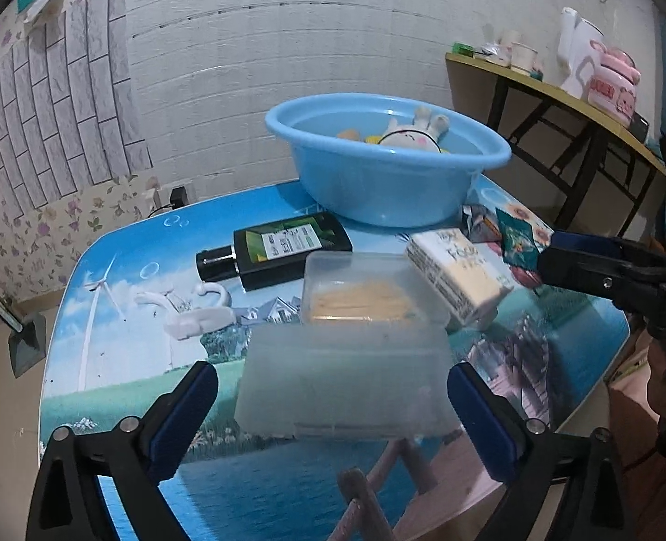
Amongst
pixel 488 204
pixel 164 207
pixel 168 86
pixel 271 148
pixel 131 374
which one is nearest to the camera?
pixel 131 374

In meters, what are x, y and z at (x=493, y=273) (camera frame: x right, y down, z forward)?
(0.101, 0.001, 0.158)

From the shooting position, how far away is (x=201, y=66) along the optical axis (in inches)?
20.41

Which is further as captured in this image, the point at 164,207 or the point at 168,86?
the point at 164,207

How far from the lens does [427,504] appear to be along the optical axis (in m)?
0.105

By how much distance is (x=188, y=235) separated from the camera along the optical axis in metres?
0.264

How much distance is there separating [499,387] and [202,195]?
34.10 inches

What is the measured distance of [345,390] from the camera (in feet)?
0.416

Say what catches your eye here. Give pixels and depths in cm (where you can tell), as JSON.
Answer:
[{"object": "translucent plastic box", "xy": [342, 385], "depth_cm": 12.9}, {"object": "dustpan", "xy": [28, 343]}, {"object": "white plastic hook", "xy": [190, 315], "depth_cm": 18.9}, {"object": "picture-printed table", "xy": [282, 482], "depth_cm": 11.6}, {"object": "side table", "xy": [561, 95]}, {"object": "dark green bottle", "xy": [282, 246], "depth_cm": 21.3}]

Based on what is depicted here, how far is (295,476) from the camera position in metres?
0.119

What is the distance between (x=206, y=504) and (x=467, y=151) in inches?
16.07

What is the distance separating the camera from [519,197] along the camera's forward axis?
1.192 m

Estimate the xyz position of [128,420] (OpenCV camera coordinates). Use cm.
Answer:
(-6.2, 4.4, 6.0)

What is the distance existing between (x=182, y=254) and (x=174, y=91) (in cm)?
59.8

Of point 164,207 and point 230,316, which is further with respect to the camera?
point 164,207

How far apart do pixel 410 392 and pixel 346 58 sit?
0.796m

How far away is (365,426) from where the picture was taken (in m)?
0.114

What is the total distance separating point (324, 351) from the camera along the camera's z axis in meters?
0.143
